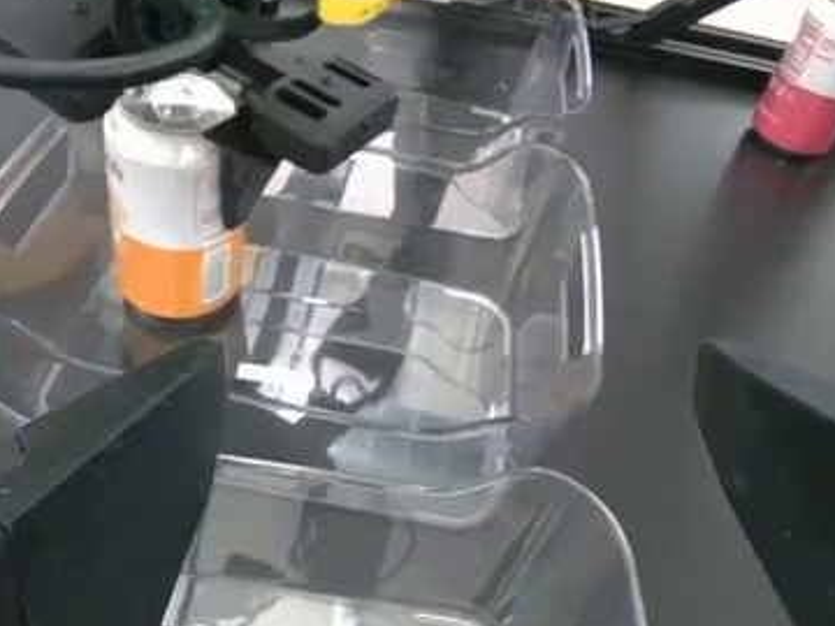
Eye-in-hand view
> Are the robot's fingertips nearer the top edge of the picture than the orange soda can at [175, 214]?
No.
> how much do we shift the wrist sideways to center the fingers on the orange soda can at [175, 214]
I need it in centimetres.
Roughly 11.6 centimetres left.
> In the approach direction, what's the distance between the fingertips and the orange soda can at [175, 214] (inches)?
About 9.0 inches, forward only.
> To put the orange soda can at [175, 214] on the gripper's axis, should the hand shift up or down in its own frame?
Go down.
